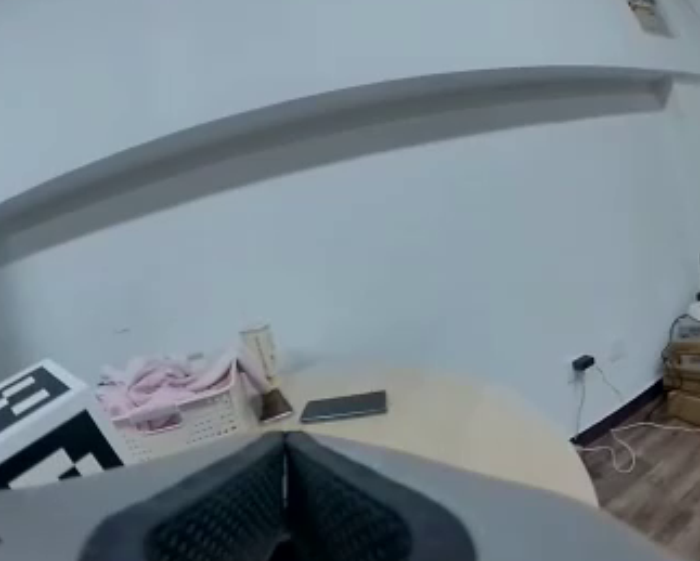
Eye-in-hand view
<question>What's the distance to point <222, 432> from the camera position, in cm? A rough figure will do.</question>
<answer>Approximately 44 cm</answer>
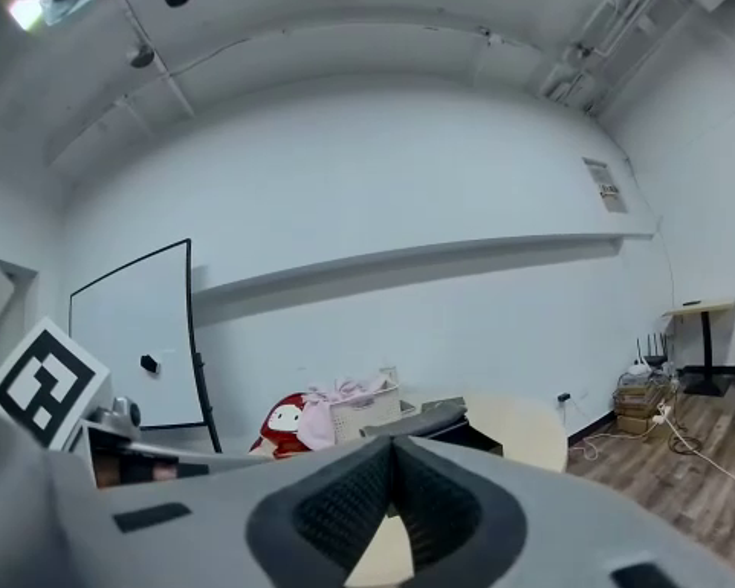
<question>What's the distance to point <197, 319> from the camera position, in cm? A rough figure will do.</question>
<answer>Approximately 125 cm</answer>
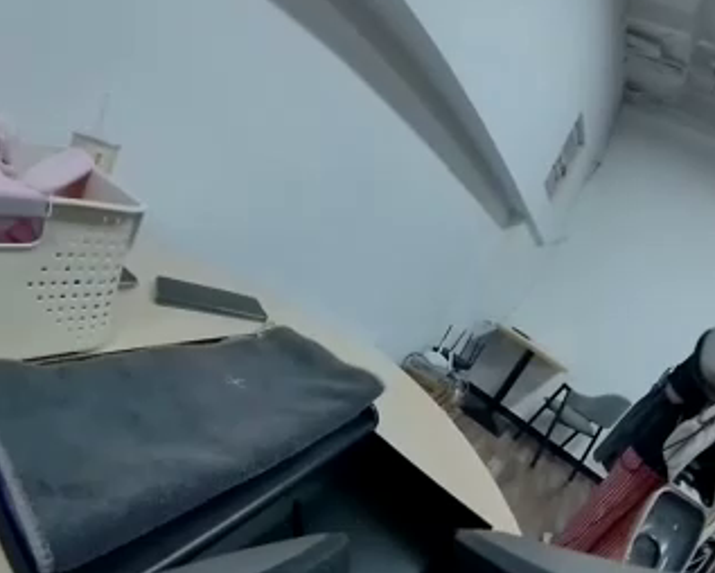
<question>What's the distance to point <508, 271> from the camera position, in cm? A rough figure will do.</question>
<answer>Approximately 239 cm</answer>
